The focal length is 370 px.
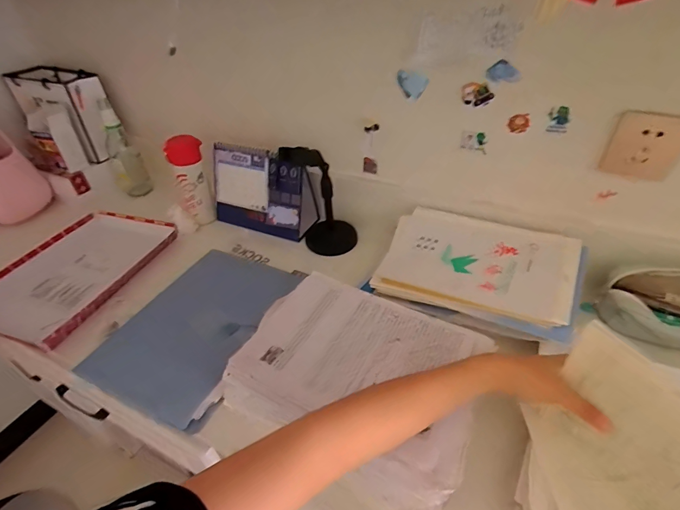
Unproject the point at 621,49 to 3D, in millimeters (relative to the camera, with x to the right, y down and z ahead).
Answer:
(363, -266, 483)

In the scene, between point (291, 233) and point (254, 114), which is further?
point (254, 114)

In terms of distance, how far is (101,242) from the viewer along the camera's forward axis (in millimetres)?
812

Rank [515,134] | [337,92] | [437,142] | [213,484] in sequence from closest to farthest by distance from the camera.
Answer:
[213,484] → [515,134] → [437,142] → [337,92]

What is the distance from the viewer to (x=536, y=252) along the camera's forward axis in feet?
1.98

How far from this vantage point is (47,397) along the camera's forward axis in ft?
3.87

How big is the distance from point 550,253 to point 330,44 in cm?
63.8

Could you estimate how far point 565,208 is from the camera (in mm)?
620

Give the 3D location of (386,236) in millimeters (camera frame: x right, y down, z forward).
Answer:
(93, -37, 754)

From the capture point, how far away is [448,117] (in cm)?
64.0

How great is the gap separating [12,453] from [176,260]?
96.7 cm

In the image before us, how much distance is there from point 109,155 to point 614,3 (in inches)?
40.32

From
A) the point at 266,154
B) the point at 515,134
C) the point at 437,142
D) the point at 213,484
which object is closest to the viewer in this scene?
the point at 213,484

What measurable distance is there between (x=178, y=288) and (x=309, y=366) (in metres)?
0.36

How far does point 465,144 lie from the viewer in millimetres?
642

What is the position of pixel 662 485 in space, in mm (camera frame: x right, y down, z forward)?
(296, 211, 343)

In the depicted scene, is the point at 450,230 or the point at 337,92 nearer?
the point at 450,230

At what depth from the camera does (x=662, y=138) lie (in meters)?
0.51

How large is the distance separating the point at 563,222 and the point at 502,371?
37.0 cm

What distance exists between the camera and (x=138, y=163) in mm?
947

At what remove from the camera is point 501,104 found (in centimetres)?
58.2

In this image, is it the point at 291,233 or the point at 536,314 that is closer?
the point at 536,314

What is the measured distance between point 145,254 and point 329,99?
66.2 cm
